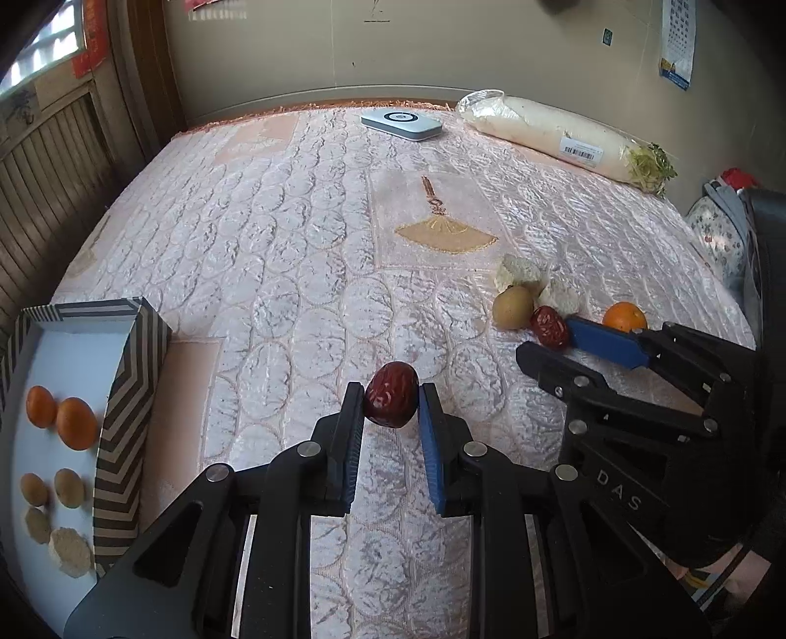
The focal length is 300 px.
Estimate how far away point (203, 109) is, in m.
0.475
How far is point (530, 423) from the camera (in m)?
0.136
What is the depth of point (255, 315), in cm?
16.7
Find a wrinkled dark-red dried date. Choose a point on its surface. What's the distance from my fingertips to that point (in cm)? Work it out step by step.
Where the fingertips would meet: at (388, 400), depth ≈ 13.1 cm
Wrinkled dark-red dried date: at (390, 402), depth ≈ 11.0 cm
Forward = object depth − fingertip depth = 11.0 − 13.1 = -2.1 cm
Right of the fingertips ≈ 0.1 cm
Down from the fingertips ≈ -0.5 cm
Total distance = √(forward² + right² + down²) = √((-2.1)² + 0.1² + (-0.5)²) = 2.2 cm
